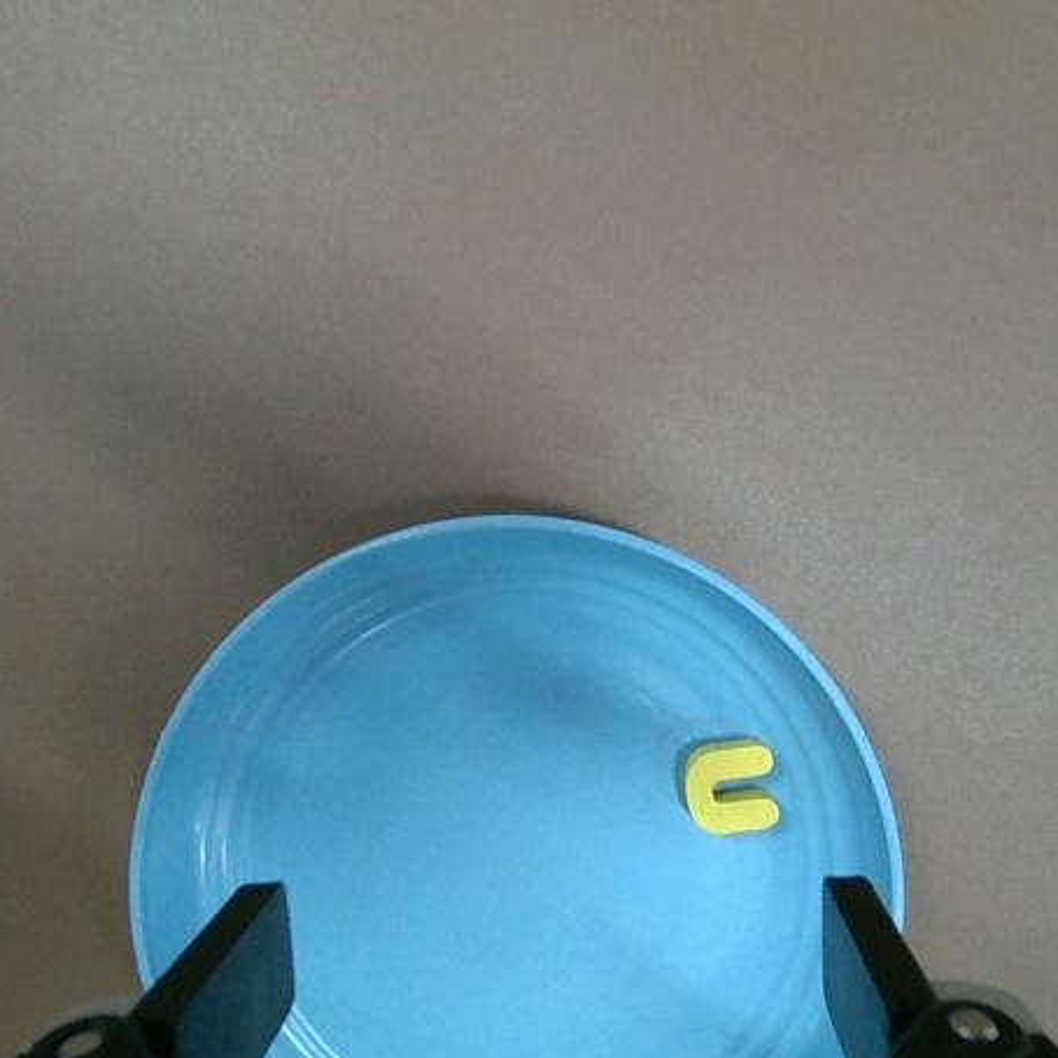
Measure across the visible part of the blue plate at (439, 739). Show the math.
True size ≈ 19.1 cm
Edges: (138, 817), (893, 817)
Apparent size = 893 − 138 = 755 px
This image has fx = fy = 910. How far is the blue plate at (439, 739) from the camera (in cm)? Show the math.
Distance from the camera = focal length × true size / apparent size = 910 × 19.1 / 755 = 23.0 cm
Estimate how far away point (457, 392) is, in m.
0.246
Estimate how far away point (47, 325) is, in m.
0.247
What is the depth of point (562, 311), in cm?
24.4
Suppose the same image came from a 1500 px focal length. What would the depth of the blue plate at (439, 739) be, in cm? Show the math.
Distance from the camera = focal length × true size / apparent size = 1500 × 19.1 / 755 = 37.9 cm
